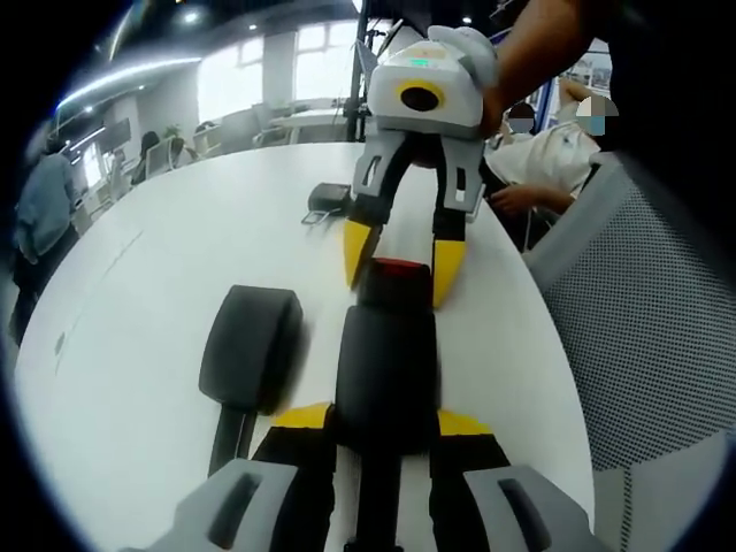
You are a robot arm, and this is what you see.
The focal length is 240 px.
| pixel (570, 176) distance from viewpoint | 59.3 cm. |
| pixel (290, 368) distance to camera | 14.1 cm. |
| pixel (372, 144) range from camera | 17.1 cm. |
